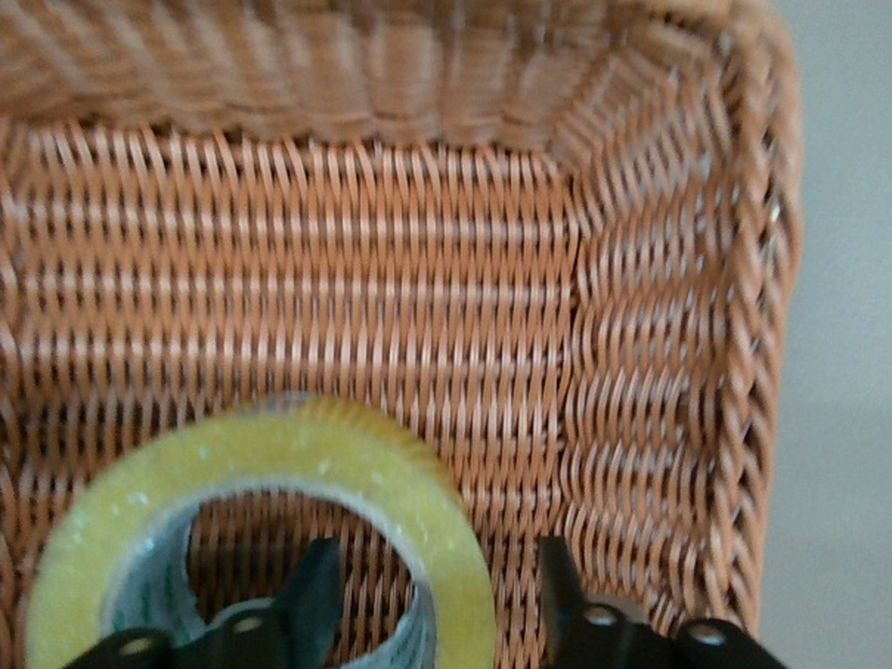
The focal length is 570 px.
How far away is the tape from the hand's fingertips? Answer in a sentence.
Distance from the claw tips to the tape is estimated at 3.2 inches.

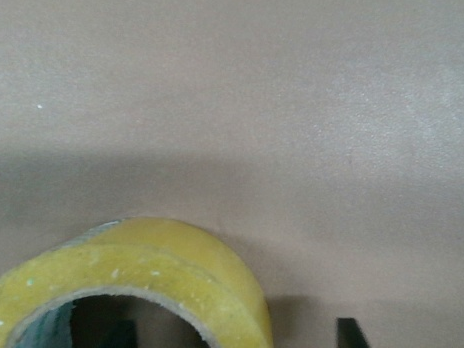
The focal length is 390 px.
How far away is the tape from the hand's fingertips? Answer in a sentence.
Distance from the claw tips to the tape is estimated at 3.2 inches.

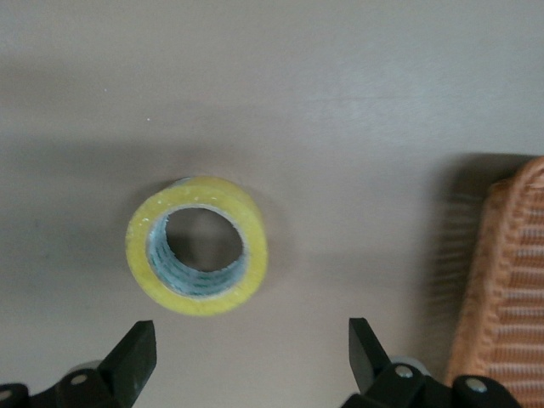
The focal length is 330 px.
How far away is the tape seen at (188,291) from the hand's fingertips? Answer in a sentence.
Distance from the claw tips to the tape is estimated at 4.6 inches.

